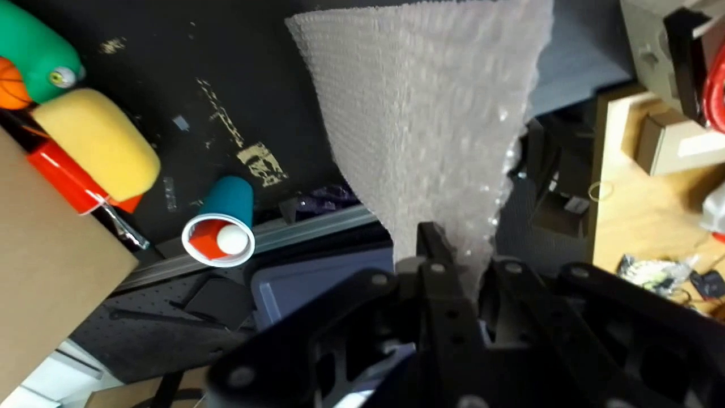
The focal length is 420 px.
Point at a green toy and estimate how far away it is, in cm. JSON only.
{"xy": [42, 49], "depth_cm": 48.9}
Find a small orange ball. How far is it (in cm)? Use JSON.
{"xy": [11, 85], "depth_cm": 50.9}
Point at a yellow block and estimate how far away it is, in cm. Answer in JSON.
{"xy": [96, 141], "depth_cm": 53.6}
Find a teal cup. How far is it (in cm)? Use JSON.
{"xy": [233, 198], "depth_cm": 61.8}
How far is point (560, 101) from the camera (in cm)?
63.5
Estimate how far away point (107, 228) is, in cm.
71.1
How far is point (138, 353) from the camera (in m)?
0.858
